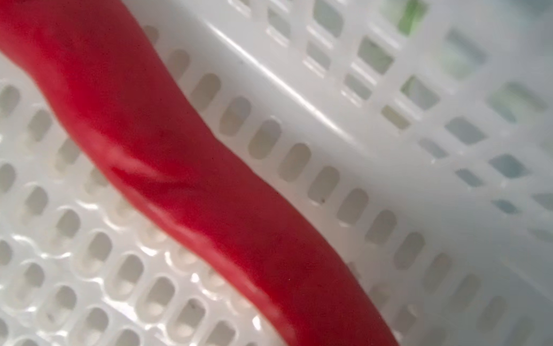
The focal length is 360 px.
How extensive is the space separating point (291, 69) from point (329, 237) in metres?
0.042

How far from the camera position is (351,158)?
0.093 metres

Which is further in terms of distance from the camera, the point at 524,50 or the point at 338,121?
the point at 338,121

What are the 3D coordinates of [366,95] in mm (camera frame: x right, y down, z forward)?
(21, -16, 79)

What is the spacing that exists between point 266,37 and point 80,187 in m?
0.062

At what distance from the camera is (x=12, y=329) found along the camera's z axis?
112 mm

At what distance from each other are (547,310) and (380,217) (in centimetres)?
5.2

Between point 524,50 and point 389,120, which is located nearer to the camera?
point 524,50

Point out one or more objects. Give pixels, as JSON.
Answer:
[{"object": "long red strip", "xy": [158, 145]}]

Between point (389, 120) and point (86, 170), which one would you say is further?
point (86, 170)

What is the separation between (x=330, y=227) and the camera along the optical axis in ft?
0.316

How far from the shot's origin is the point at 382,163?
0.091 metres

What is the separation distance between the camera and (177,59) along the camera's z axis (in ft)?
0.330

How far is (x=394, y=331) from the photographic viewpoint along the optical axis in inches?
3.74

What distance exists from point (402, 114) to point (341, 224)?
3.4cm

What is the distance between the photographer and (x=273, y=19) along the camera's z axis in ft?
0.264

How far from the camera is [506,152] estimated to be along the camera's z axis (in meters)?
0.061

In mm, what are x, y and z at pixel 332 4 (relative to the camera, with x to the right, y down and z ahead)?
(10, -27, 61)
